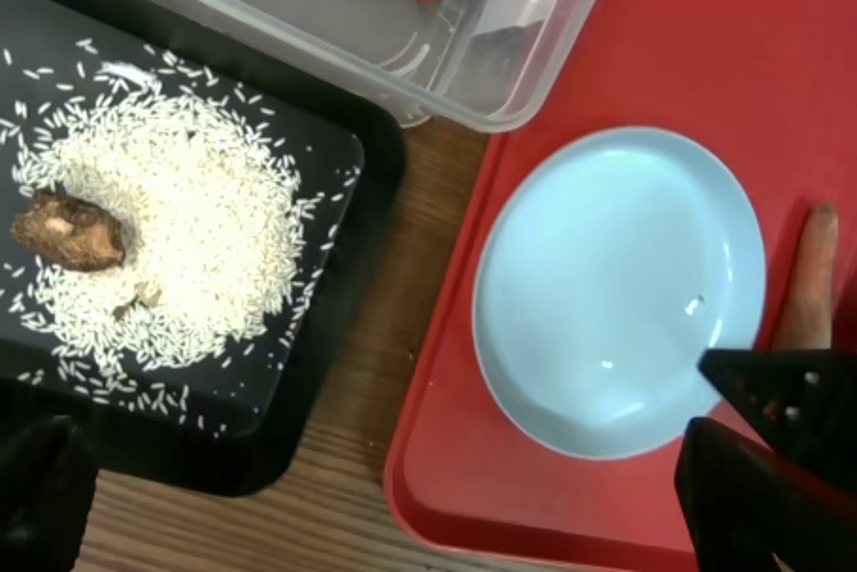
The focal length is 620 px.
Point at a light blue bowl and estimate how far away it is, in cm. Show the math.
Location: (621, 270)
Endpoints: (530, 437), (704, 149)
Span in pixels = √((704 − 530)² + (437 − 149)²) = 336 px
Physical span ≈ 19.0 cm
Distance from the camera = focal length × physical span / span in pixels = 620 × 19.0 / 336 = 35.1 cm
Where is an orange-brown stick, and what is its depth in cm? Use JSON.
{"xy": [806, 316], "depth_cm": 37.0}
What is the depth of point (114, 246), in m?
0.262
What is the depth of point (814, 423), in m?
0.289
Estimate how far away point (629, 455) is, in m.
0.361
